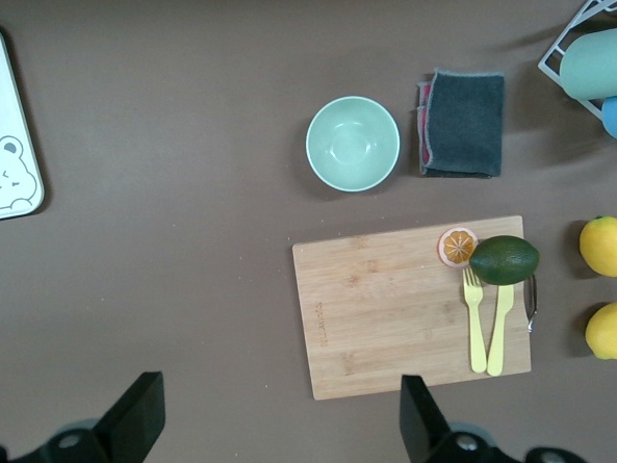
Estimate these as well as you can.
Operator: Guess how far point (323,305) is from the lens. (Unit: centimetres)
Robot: Estimated at 59 centimeters.
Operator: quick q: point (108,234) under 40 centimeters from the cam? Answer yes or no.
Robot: no
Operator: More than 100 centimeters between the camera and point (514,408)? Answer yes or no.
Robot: no
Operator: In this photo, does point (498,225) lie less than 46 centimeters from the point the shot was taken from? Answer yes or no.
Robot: no
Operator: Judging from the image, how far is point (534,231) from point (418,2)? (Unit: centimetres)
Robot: The distance is about 36 centimeters.
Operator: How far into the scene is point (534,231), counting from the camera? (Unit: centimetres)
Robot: Point (534,231) sits about 58 centimeters away.
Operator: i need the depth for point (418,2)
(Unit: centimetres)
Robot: About 55 centimeters.
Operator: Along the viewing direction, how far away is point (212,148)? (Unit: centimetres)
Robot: It's roughly 58 centimeters from the lens.
